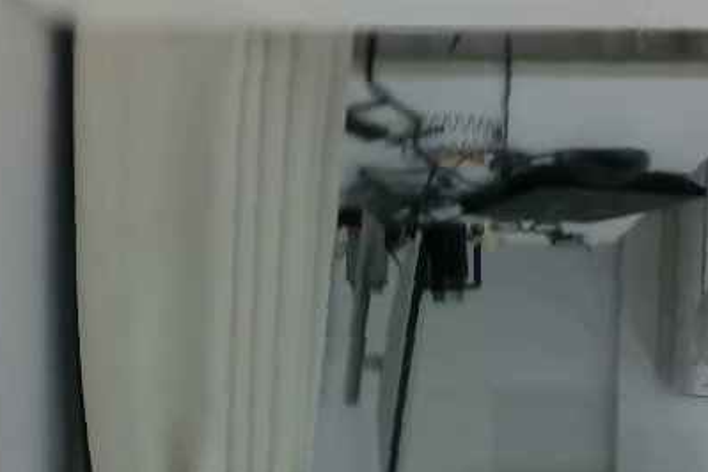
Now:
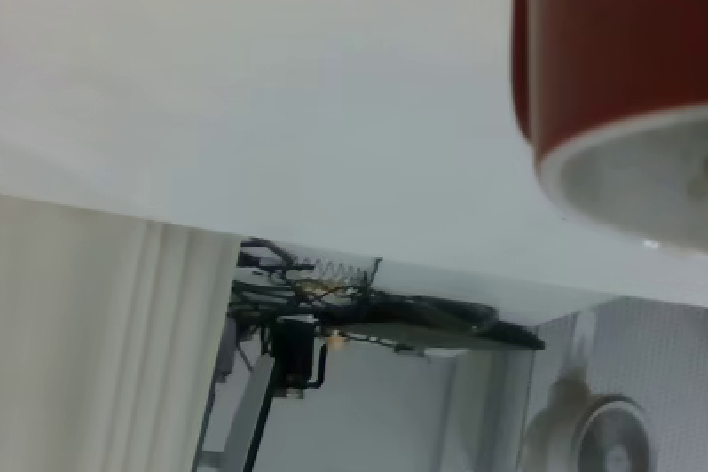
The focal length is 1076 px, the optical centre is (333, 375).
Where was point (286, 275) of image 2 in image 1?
[418, 146]
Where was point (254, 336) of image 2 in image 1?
[405, 243]
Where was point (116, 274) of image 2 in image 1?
[218, 91]
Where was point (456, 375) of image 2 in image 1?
[624, 264]
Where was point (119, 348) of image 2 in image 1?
[232, 168]
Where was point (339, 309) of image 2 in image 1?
[482, 188]
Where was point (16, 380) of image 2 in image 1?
[138, 212]
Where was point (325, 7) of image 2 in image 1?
out of view
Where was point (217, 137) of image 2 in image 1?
out of view
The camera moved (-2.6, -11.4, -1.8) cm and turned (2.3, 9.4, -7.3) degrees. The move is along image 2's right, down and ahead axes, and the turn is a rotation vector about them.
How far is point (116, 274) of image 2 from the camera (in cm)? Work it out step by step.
In image 1: (218, 91)
Lens distortion: small
With the camera's turn undone = (218, 91) rotated by (-2.3, -9.4, 7.3) degrees = (73, 105)
Parallax in y = 105 - 274 = -169 px
Pixels from centre = 105 - 375 = -270 px
Depth = (focal length × move down - pixels from centre × move ahead) / parallax = (1076 × (-11.4) - (-270) × (-1.8)) / (-169) = (-12266.4 - 486) / (-169) = -12752.4 / (-169) = 75.5 cm
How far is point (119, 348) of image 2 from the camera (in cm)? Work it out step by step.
In image 1: (232, 168)
Lens distortion: small
With the camera's turn undone = (232, 168) rotated by (-2.3, -9.4, 7.3) degrees = (77, 185)
Parallax in y = 185 - 348 = -163 px
Pixels from centre = 185 - 375 = -190 px
Depth = (focal length × move down - pixels from centre × move ahead) / parallax = (1076 × (-11.4) - (-190) × (-1.8)) / (-163) = (-12266.4 - 342) / (-163) = -12608.4 / (-163) = 77.4 cm
